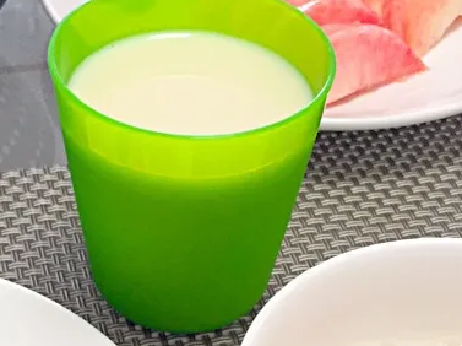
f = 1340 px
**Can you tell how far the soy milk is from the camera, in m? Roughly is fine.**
0.39 m

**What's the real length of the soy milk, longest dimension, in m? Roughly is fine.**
0.07 m

